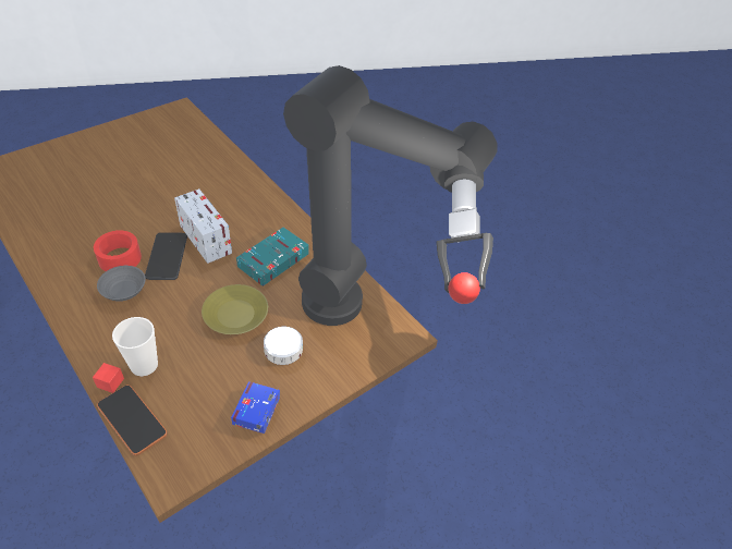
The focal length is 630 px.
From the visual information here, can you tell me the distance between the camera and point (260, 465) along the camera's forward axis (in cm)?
210.6

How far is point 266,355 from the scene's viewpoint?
1383 mm

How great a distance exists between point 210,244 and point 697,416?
189.1cm

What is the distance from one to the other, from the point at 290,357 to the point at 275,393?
0.097m

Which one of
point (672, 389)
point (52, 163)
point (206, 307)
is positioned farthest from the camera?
point (672, 389)

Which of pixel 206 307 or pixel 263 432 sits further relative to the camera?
pixel 206 307

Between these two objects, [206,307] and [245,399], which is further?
[206,307]

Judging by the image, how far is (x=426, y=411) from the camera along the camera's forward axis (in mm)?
2287

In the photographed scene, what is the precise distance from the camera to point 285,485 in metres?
2.065

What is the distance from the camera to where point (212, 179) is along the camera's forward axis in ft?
5.909

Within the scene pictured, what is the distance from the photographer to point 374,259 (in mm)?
2799

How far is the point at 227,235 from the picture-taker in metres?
1.553

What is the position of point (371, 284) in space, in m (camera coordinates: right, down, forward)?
(0.015, 0.025, 1.558)

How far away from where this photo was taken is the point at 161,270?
1538 mm

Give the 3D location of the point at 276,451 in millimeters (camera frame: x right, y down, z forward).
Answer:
(-304, 599, 2144)

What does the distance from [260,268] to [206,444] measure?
0.454 metres

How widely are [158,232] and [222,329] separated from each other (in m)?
0.385
